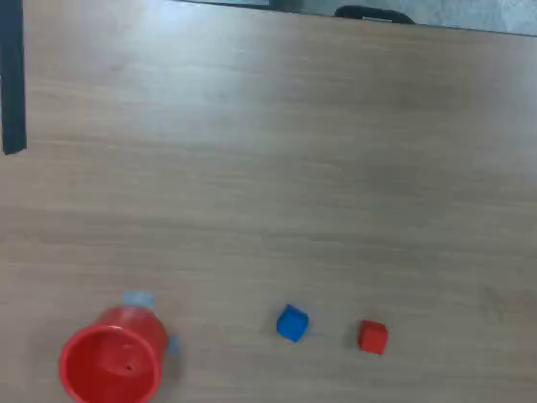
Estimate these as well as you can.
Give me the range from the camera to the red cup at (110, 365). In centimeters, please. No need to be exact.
roughly 64 centimeters
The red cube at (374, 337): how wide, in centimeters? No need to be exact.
roughly 3 centimeters
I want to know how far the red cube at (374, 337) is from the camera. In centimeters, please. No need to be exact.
roughly 62 centimeters
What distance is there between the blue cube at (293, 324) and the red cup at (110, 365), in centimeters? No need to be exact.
roughly 20 centimeters
